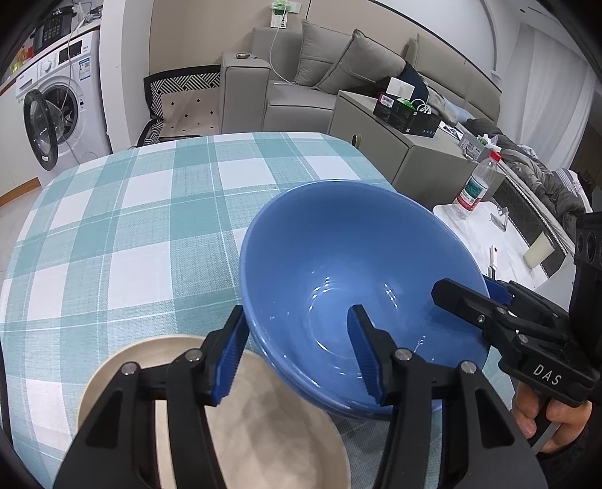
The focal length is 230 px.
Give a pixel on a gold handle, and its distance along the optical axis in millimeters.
I can't find the gold handle in this picture.

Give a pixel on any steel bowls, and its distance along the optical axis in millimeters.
I can't find the steel bowls in this picture.

